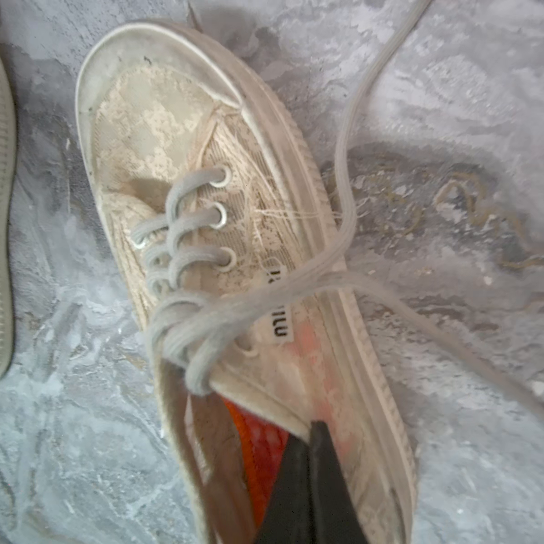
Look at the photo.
[INFO] TCP vertical move in camera frame for the shoe @ (176, 140): up
[INFO] the shoe @ (176, 140) lateral side: left
[INFO] the shoe @ (176, 140) depth estimate (meters): 0.131
